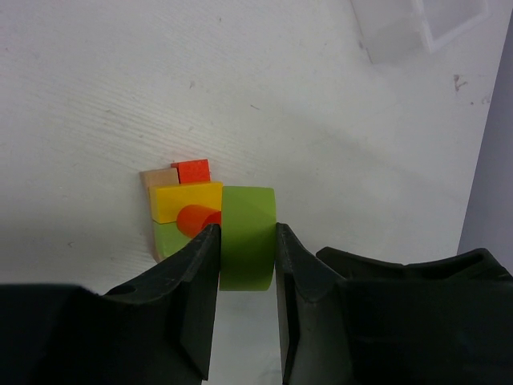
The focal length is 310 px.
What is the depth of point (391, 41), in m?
0.328
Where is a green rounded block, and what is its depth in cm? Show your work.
Pixel: (248, 212)
Edge pixels: (247, 290), (249, 187)
Size in the image = √((249 − 247)² + (290 − 187)²) = 103 px
Actual size ≈ 4.6 cm
Distance = focal length × actual size / size in the image = 310 × 4.6 / 103 = 13.8 cm
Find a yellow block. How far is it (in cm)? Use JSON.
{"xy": [168, 200], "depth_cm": 21.9}
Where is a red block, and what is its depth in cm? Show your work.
Pixel: (193, 172)
Edge pixels: (179, 173), (208, 170)
Size in the image = √((208 − 179)² + (173 − 170)²) = 29 px
Actual size ≈ 2.4 cm
Distance = focal length × actual size / size in the image = 310 × 2.4 / 29 = 25.7 cm
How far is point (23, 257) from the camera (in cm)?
22.7
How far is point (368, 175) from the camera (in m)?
0.379
